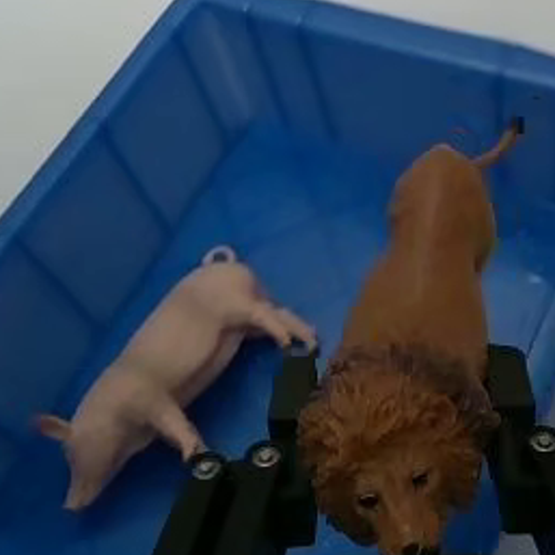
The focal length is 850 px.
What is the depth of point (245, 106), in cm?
35.5
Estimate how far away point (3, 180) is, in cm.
37.9
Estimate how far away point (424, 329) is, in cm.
15.3
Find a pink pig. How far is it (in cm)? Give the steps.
Pixel: (184, 346)
Opposite edges: (69, 485), (265, 296)
Size in the image = √((265 − 69)² + (485 − 296)²) = 272 px
Real size ≈ 8.4 cm
Depth = focal length × real size ÷ size in the image = 850 × 8.4 ÷ 272 = 26.2 cm
